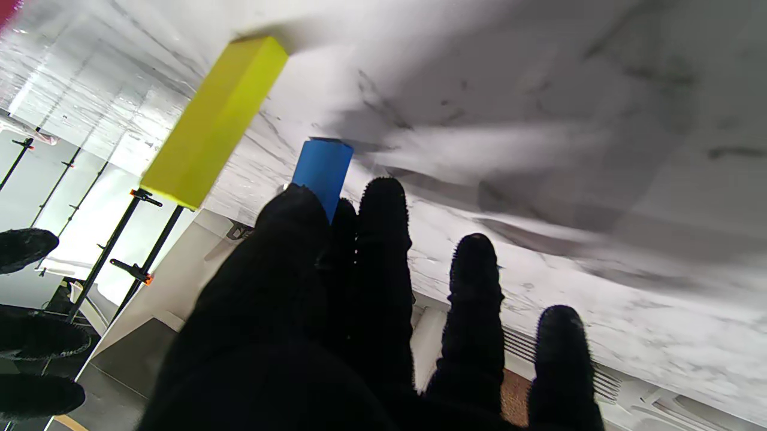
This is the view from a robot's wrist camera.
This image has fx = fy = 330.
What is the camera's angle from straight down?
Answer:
76°.
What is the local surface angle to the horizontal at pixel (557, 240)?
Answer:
0°.
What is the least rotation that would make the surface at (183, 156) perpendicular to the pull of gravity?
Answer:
89°.
